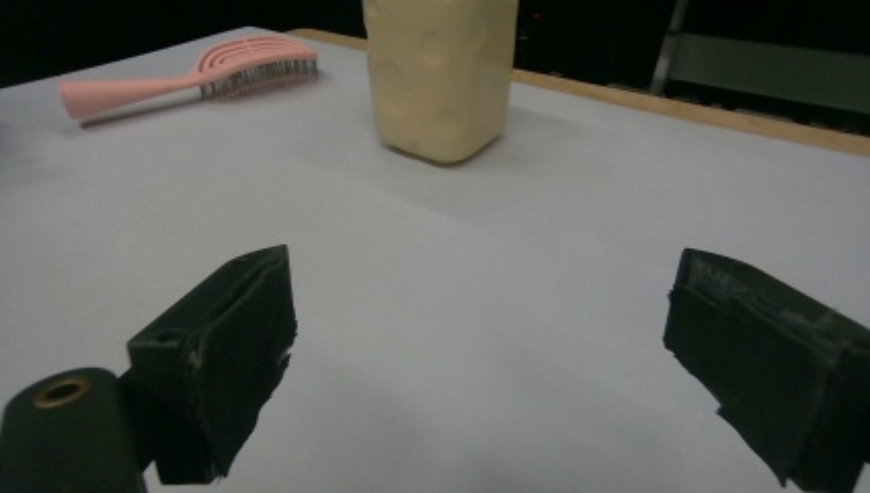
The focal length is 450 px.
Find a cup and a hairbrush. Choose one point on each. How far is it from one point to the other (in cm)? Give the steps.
Cup: at (442, 77), depth ~ 27.3 cm
Hairbrush: at (187, 77), depth ~ 40.3 cm
Gap across the image ~ 23.4 cm
Depth gap = 40.3 - 27.3 = 13.0 cm
Straight-line distance = sqrt(gap across the image**2 + depth gap**2) = sqrt(23.4**2 + 13.0**2) = 26.8 cm
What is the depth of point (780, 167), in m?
0.32
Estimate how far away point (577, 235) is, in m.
0.26
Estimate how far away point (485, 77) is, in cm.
28.8
